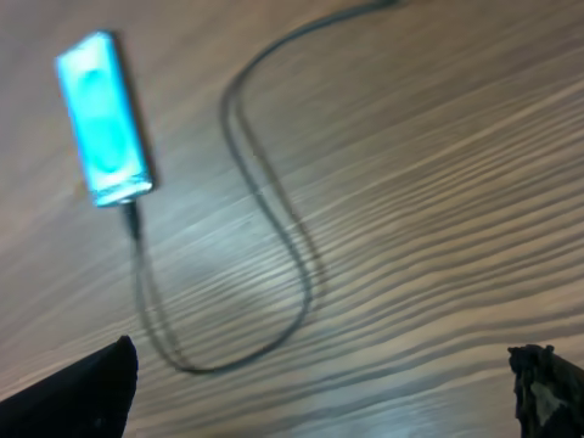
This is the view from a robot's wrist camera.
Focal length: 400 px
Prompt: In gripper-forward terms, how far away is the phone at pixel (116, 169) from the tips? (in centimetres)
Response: 26.7

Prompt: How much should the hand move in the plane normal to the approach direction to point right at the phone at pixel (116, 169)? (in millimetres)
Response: left by 192, down by 36

